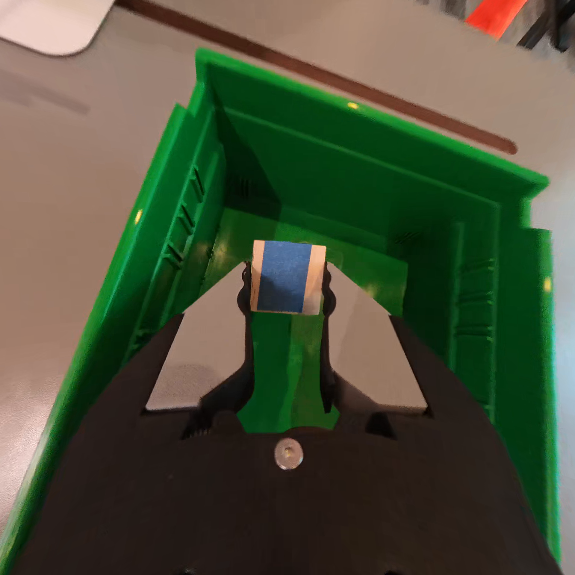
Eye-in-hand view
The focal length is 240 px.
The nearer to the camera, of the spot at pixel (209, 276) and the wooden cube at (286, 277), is the wooden cube at (286, 277).
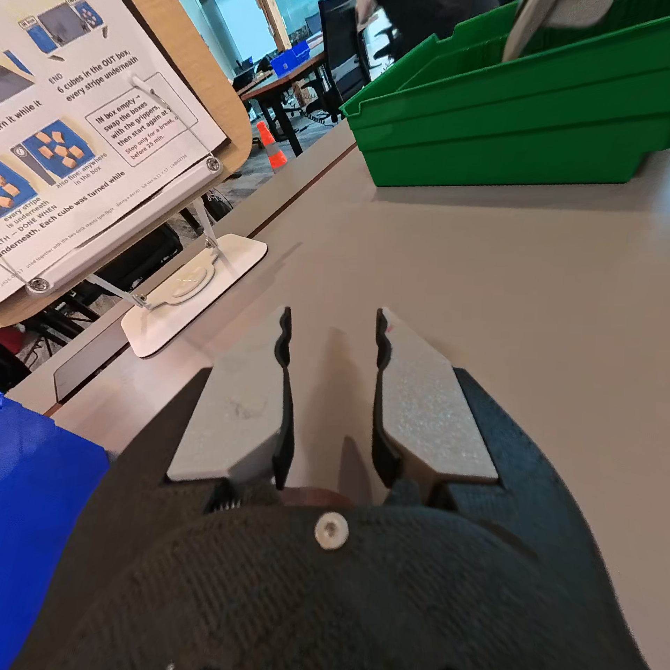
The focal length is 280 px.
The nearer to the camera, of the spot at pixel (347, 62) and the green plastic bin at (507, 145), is the green plastic bin at (507, 145).
